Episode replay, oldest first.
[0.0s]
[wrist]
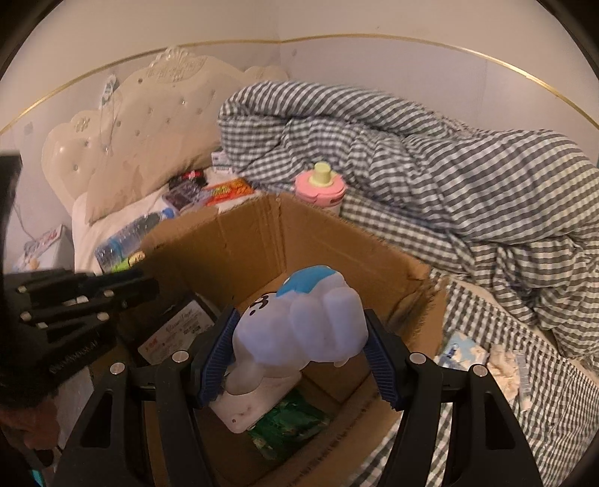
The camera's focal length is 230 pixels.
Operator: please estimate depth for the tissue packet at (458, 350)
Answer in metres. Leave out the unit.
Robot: 0.246
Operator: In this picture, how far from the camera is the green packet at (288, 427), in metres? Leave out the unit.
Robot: 0.188
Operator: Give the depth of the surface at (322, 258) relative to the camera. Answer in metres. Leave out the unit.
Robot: 0.292
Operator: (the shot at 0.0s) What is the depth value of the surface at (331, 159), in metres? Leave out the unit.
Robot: 0.446
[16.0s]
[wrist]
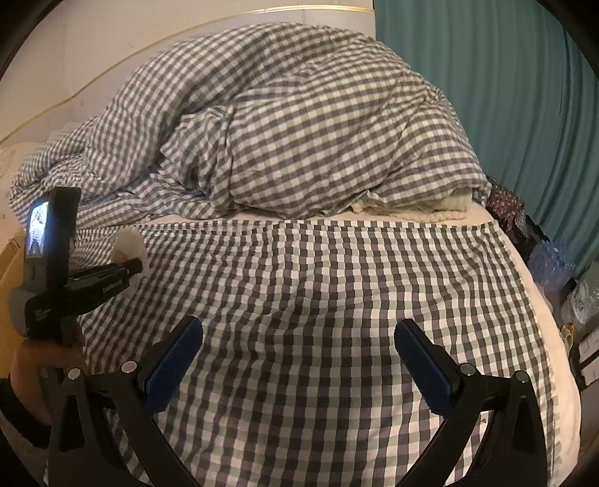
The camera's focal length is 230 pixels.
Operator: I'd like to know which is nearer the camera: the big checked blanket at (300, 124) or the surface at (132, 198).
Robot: big checked blanket at (300, 124)
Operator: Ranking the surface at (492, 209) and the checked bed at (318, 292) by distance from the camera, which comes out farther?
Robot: surface at (492, 209)
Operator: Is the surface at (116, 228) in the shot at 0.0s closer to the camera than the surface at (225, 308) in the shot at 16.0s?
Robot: no
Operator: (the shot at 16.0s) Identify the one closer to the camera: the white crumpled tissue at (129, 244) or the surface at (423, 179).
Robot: white crumpled tissue at (129, 244)
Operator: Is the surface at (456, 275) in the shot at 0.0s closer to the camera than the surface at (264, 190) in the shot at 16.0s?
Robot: no
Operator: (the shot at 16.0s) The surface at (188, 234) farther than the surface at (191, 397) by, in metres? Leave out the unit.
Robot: 0.180
